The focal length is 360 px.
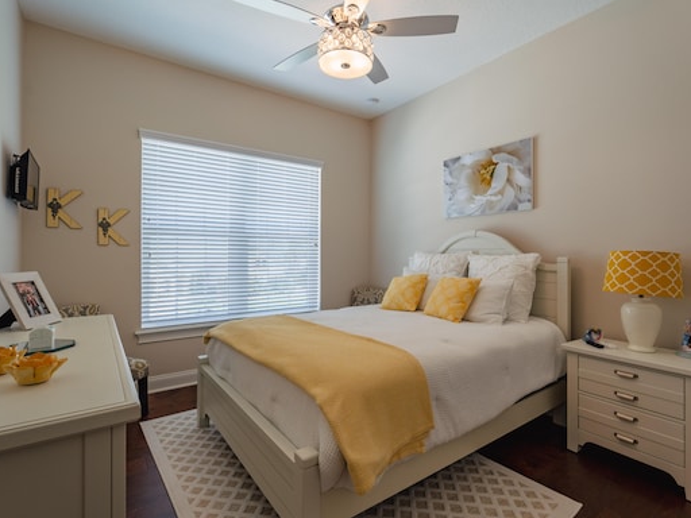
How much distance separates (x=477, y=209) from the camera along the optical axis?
325 cm

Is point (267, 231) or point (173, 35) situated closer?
point (173, 35)

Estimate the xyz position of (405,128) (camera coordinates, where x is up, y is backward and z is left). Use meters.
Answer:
(1.44, -4.05, -0.67)

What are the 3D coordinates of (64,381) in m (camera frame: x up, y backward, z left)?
(-0.34, -1.03, 0.79)

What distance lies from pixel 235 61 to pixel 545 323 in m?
3.27

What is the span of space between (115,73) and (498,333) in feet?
11.6

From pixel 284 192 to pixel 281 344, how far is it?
7.92ft

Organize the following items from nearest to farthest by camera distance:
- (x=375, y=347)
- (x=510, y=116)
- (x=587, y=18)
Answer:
(x=375, y=347) → (x=587, y=18) → (x=510, y=116)

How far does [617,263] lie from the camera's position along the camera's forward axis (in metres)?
2.06

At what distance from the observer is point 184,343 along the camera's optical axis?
131 inches

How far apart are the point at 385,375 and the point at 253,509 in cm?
94

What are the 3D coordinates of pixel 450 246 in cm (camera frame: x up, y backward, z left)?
(12, -340, -99)

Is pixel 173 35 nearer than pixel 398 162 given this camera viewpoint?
Yes

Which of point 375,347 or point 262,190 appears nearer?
point 375,347

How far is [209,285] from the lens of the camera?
3501 mm

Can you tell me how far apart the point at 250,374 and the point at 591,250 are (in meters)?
2.42

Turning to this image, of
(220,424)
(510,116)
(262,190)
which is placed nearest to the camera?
(220,424)

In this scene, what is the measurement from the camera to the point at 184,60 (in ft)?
10.5

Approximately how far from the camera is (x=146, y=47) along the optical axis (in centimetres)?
304

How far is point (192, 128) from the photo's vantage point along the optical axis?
335 centimetres

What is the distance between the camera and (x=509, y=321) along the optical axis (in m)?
2.54

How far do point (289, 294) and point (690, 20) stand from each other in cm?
369

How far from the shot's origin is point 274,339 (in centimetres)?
193
